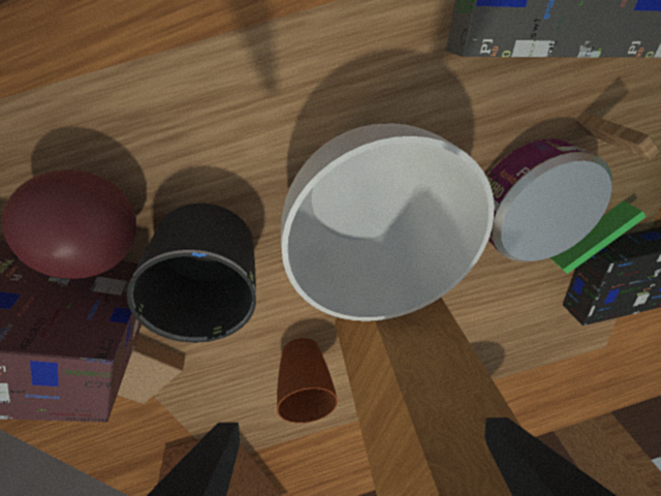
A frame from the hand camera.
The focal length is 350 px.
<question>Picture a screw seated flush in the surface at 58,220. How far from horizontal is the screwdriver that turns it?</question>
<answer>53°</answer>
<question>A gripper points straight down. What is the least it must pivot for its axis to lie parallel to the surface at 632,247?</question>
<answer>0°</answer>
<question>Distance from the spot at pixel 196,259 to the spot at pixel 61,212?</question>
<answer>93 millimeters</answer>
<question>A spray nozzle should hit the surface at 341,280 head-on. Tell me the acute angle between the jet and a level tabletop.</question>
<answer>16°</answer>
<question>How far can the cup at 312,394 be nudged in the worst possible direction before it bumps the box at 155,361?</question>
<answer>79 millimeters</answer>
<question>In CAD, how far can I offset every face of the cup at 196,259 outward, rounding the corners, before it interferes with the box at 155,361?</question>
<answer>73 millimeters</answer>
